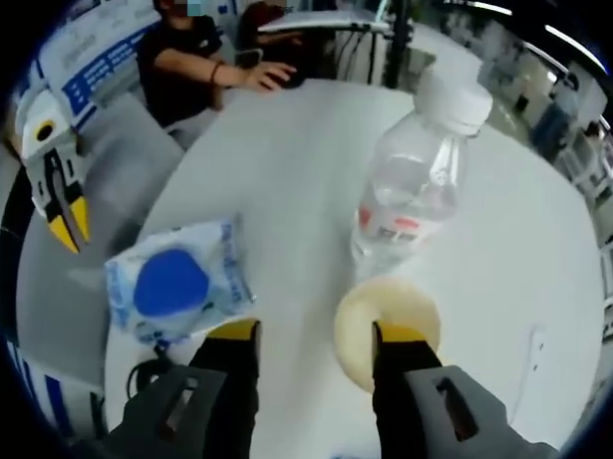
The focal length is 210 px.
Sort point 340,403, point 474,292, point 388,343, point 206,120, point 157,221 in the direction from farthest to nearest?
point 206,120, point 157,221, point 474,292, point 340,403, point 388,343

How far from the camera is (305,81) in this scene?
38.0 cm

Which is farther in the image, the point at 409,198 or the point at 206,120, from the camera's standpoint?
the point at 206,120

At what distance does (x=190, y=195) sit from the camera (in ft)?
0.827

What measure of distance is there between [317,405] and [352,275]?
0.132m

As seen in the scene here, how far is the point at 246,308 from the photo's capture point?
0.179 metres

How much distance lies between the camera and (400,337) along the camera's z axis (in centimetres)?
8.4

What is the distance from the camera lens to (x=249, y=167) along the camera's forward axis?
0.265 m

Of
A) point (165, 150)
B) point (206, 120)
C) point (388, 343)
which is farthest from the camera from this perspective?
point (206, 120)

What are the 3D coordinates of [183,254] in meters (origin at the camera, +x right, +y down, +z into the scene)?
(-0.134, 0.027, 0.203)

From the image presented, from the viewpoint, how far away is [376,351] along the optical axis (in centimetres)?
8.3

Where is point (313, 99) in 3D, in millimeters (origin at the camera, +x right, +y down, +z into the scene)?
(11, -242, 339)

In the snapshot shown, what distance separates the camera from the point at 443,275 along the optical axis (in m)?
0.187

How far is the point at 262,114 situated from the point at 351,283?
30.9 cm

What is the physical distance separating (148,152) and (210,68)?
0.933ft

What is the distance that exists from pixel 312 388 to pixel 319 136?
0.308 m

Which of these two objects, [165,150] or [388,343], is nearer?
[388,343]

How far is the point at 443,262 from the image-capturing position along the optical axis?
19.3 centimetres

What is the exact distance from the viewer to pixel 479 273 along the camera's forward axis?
0.599 feet

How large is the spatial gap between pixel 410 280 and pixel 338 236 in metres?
0.087

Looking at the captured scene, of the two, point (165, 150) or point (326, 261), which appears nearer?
point (326, 261)

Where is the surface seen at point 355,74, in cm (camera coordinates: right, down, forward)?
(38.7, -127.2, 135.3)
